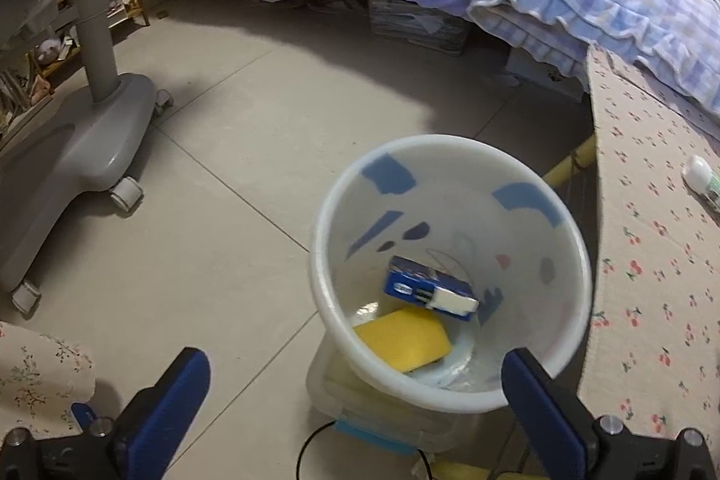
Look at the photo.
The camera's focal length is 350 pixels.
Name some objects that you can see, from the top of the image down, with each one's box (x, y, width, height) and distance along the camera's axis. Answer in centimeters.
- white plastic bucket: [310, 135, 281, 278], 29.2 cm
- small blue box: [384, 256, 94, 65], 32.1 cm
- yellow sponge: [354, 307, 97, 66], 32.3 cm

